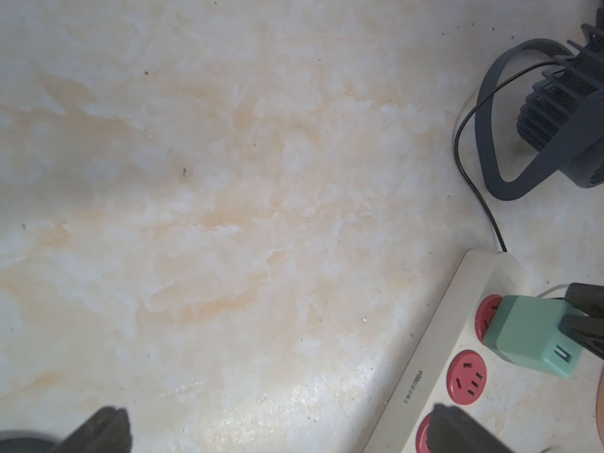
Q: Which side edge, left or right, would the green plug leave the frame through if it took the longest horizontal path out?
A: left
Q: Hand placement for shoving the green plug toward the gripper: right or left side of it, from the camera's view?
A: right
